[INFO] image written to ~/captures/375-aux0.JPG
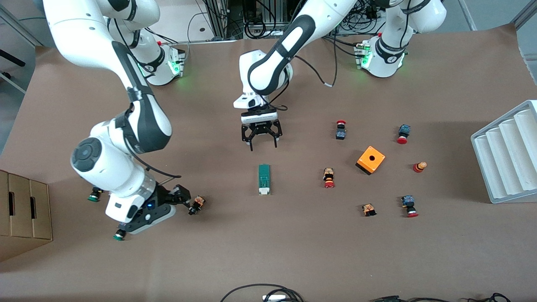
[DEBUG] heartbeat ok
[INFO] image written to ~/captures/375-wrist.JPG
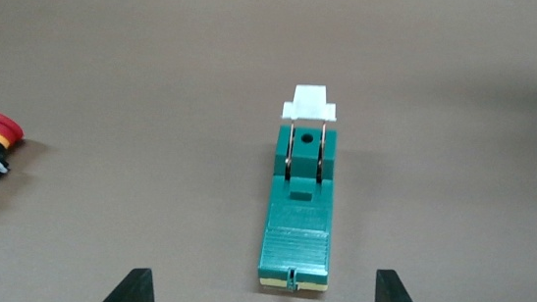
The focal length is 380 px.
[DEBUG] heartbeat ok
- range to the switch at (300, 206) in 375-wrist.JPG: 25.1 cm
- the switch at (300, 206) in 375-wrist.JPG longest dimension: 14.0 cm
